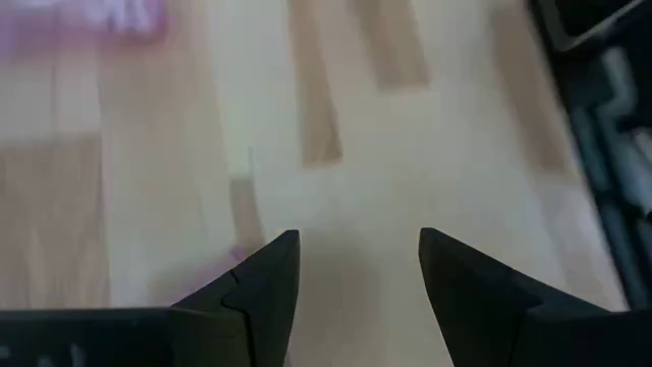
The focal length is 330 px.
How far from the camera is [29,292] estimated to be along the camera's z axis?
4.23 inches

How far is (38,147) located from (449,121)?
0.153 metres

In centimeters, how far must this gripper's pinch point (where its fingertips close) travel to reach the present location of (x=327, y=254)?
1.5

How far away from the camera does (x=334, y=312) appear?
115 mm

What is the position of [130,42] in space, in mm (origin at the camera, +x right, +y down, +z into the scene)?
(-77, -56, 127)

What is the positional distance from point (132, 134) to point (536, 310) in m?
0.132

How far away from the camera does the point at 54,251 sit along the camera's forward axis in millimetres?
110

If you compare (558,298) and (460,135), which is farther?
(460,135)

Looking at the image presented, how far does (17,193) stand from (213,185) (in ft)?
0.217

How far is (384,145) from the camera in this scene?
0.128 m

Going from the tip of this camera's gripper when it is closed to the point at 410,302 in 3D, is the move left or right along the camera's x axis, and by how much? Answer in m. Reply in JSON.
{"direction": "right", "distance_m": 0.019}

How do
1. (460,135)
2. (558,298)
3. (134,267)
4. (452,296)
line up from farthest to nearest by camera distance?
(460,135) → (134,267) → (452,296) → (558,298)

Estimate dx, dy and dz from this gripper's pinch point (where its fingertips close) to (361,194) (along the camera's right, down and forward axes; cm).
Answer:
(0.2, -1.6, 1.4)

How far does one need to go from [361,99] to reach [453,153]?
4.2cm

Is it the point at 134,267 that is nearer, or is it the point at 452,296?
the point at 452,296

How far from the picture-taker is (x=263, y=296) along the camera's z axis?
0.067 m

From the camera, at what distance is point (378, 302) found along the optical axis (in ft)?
0.383

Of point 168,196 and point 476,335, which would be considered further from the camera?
point 168,196

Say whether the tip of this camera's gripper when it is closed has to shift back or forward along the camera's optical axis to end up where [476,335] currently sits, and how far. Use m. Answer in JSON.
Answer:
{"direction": "back", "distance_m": 0.037}

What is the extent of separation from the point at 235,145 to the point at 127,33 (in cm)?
6.2

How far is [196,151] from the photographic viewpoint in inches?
4.77

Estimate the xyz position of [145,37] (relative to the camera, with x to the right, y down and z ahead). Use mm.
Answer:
(-72, -58, 128)

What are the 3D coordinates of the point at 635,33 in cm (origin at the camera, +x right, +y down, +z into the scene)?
(10.6, -5.3, 11.4)

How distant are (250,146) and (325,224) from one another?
0.040m

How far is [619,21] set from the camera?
0.371 ft

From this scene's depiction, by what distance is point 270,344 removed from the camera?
0.073m

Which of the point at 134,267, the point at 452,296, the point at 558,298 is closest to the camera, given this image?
the point at 558,298
